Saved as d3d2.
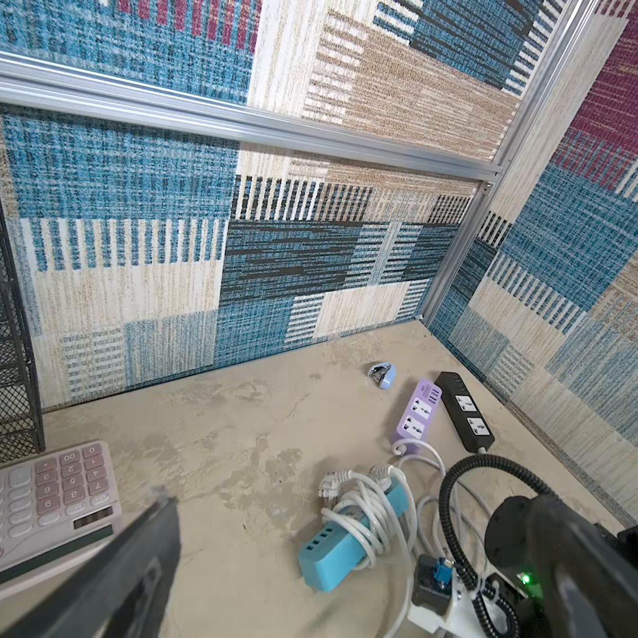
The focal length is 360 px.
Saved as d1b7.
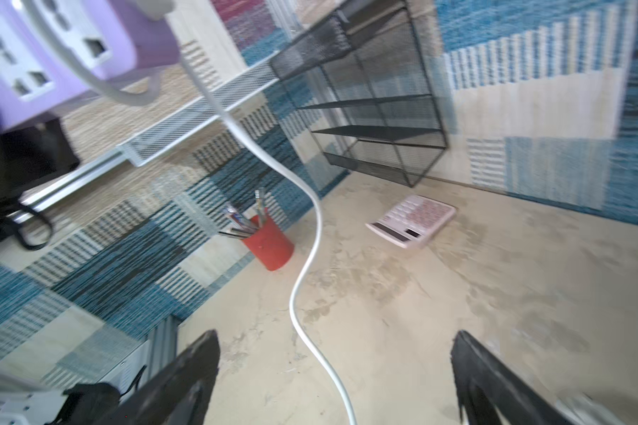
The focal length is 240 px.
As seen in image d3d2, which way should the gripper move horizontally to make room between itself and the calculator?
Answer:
right
